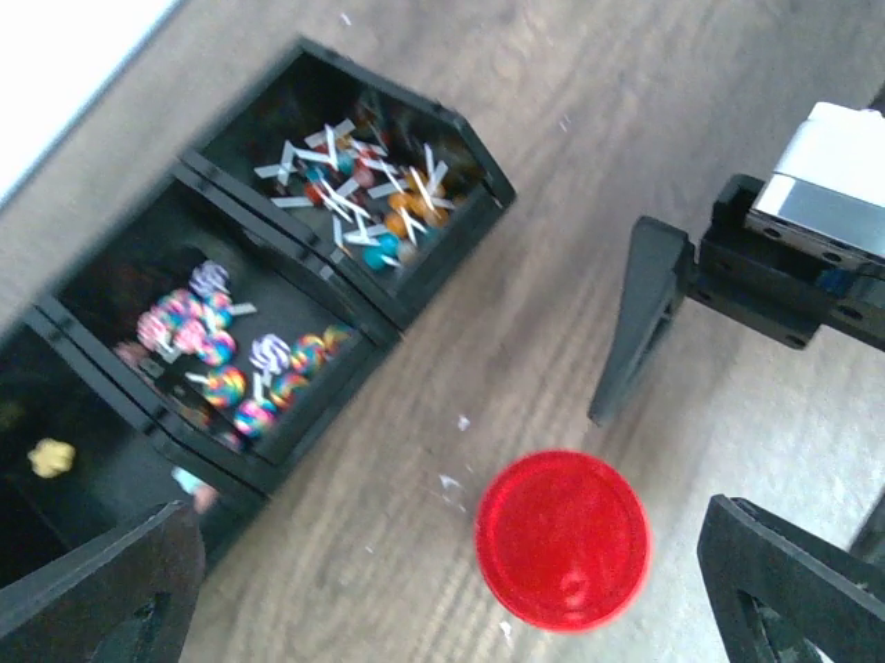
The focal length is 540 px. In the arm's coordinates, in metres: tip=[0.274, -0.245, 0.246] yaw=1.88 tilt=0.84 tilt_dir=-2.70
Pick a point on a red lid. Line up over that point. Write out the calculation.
Red lid: pixel (562, 539)
Where the gripper would land: (493, 548)
Error right in the image ≈ 0.024 m
Error up in the image ≈ 0.003 m
Image right, in the arm's axes = (cos(yaw), sin(yaw)) = (cos(1.88), sin(1.88)) = (-0.304, 0.953)
Image up, in the arm's axes = (-sin(yaw), cos(yaw)) = (-0.953, -0.304)
Move = error right × image right + error up × image up = 0.024 × (-0.304, 0.953) + 0.003 × (-0.953, -0.304) = (-0.010, 0.022) m
Target = tip + move = (0.274, -0.245) + (-0.010, 0.022) = (0.264, -0.223) m
Distance to move = √((-0.010)² + 0.022²) = 0.024 m
Lined up before moving (within 0.02 m)? 0.024 ≥ 0.02, so no
